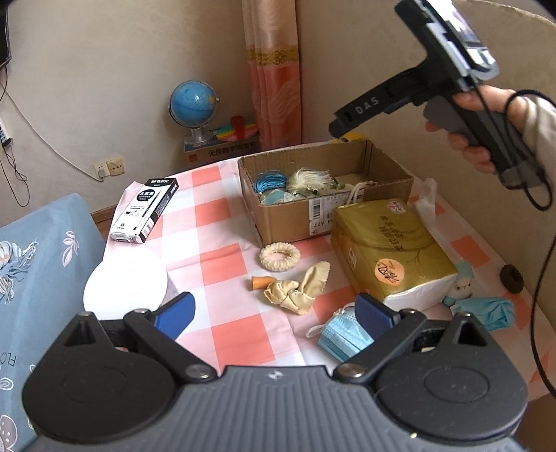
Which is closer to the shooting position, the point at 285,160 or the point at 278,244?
the point at 278,244

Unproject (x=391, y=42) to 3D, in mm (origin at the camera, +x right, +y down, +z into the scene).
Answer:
(234, -386, 375)

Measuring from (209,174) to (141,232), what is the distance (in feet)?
0.62

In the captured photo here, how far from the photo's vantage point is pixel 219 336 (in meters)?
0.25

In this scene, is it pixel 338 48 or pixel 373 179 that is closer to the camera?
pixel 373 179

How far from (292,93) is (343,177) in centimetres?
56.8

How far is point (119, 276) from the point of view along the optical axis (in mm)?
229

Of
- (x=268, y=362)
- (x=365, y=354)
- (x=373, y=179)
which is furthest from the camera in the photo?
(x=373, y=179)

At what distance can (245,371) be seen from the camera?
5.8 cm

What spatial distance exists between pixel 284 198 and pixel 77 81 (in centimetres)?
124.1

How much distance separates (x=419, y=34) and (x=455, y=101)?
5.5cm

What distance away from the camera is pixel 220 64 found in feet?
3.33

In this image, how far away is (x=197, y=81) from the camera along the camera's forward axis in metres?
0.93

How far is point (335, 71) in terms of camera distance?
24.06 inches

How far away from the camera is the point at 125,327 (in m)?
0.08

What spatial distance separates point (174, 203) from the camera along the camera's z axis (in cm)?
43.3

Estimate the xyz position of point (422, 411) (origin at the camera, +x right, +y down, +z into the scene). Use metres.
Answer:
(0.032, 0.039, 0.040)

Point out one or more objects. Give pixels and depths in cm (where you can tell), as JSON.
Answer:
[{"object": "dark ring", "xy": [511, 278]}, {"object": "white-lidded jar", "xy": [125, 285], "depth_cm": 22.1}, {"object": "cream tassel", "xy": [309, 179], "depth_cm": 41.5}, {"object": "cardboard box", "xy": [284, 220], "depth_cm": 30.8}, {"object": "blue tassel", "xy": [270, 182], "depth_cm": 41.6}, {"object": "gold tissue pack", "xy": [389, 250], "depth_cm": 24.0}]
